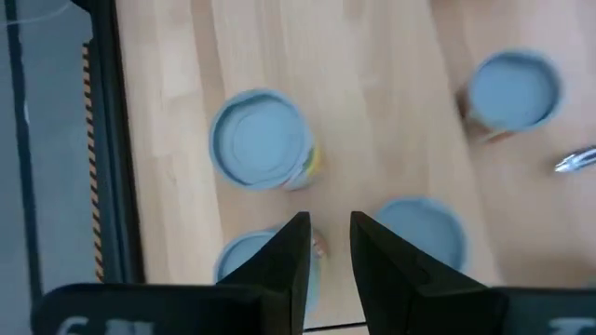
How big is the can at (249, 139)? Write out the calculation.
Actual size ≈ 6.7 cm
Endpoints: (209, 139), (313, 139)
Apparent size = 313 - 209 = 104 px
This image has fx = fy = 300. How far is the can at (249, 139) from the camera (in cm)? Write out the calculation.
Distance = focal length × actual size / apparent size = 300 × 6.7 / 104 = 19.3 cm
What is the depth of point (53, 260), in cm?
140.6
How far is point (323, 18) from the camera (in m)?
0.28
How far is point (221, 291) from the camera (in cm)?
3.5
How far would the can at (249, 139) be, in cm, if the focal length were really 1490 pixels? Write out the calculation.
Distance = focal length × actual size / apparent size = 1490 × 6.7 / 104 = 96.0 cm
